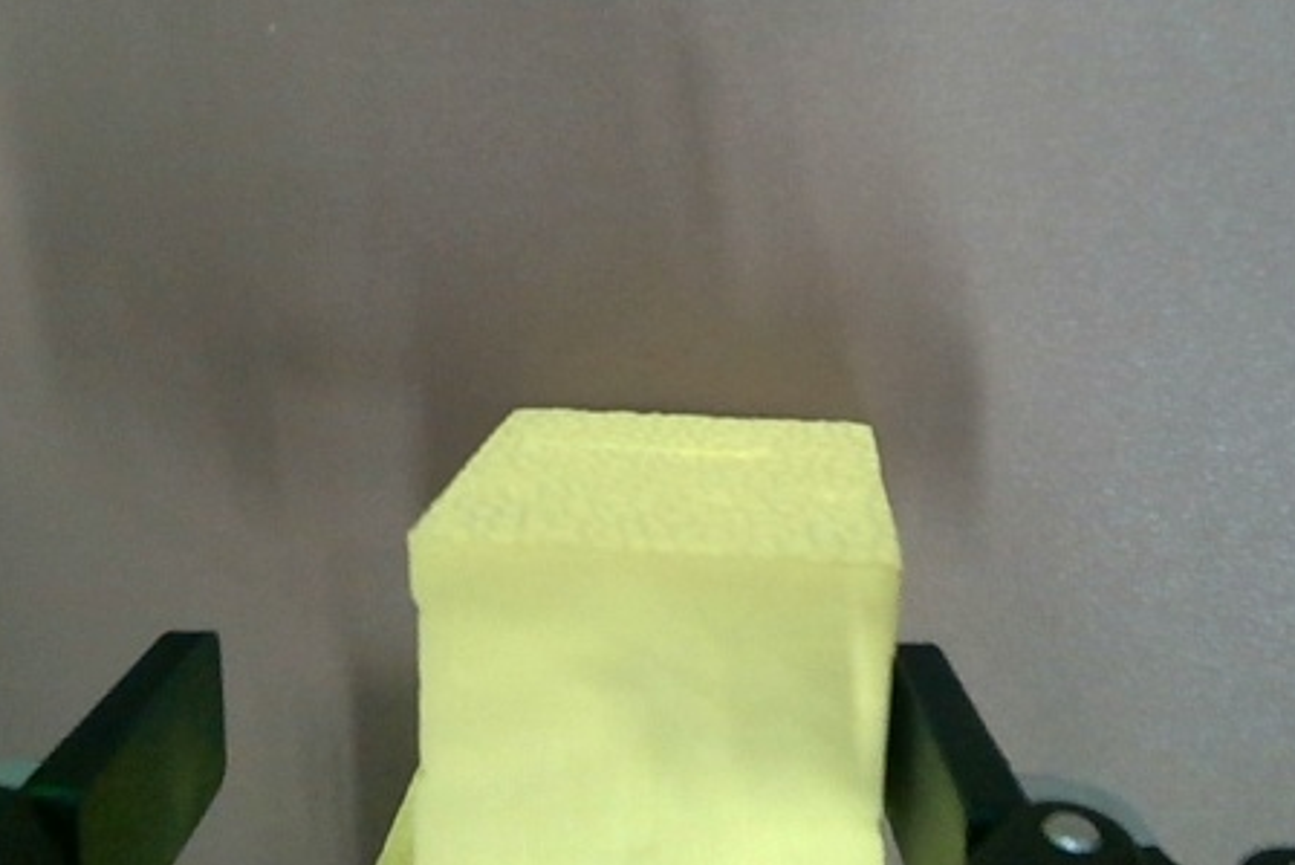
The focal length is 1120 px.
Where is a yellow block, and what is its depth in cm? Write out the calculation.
Pixel: (657, 597)
Edges: (420, 684), (888, 684)
Size in the image = 888 - 420 = 468 px
Physical size: about 5.5 cm
Distance = focal length * physical size / size in the image = 1120 * 5.5 / 468 = 13.2 cm
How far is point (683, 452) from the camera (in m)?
0.165
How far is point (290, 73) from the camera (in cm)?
19.2
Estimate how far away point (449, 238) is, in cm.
19.0
